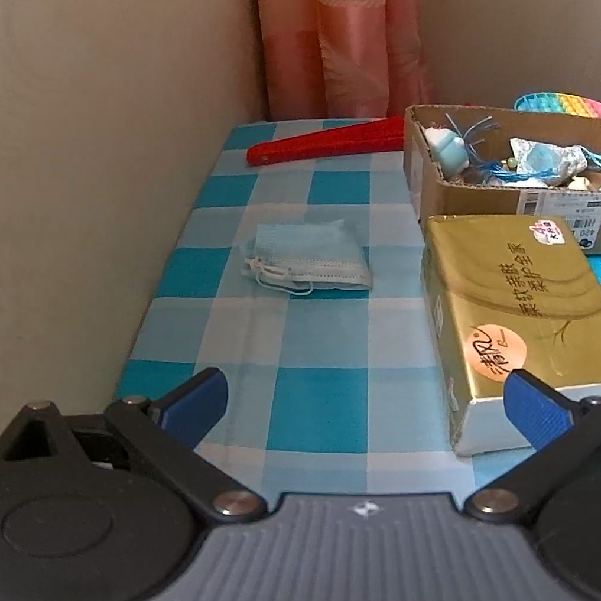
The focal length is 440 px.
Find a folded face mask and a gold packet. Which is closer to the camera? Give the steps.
Folded face mask: at (306, 259), depth ~ 29.7 cm
Gold packet: at (523, 320), depth ~ 20.8 cm
Depths: 20.8 < 29.7
Closer: gold packet
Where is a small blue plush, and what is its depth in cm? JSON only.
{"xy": [444, 149], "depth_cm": 36.0}
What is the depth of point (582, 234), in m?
0.315
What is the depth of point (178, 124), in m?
0.352
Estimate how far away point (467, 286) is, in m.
0.228
